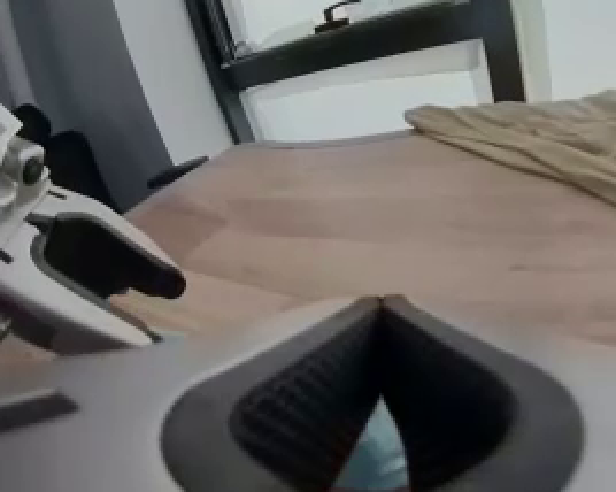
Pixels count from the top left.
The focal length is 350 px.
Question: distance from camera to the surface at (139, 40)? Round it.
Answer: approx. 35 inches

Question: Which is closest to the camera between the surface at (529, 79) and the surface at (129, 155)?
Answer: the surface at (529, 79)

Question: Give the 3D distance separating the surface at (129, 155) and the surface at (99, 81). Round it.
Answer: approx. 11 inches

Question: Ranking the surface at (104, 288) and the surface at (99, 81) by distance from the camera, which comes out farther?
Answer: the surface at (99, 81)

Question: If I drew a straight line from the surface at (134, 145) to the surface at (529, 79), how long would it be? Round it.
Answer: approx. 48 inches

Question: Which one is less deep in the scene, the surface at (329, 251) or the surface at (134, 145)?
Answer: the surface at (329, 251)

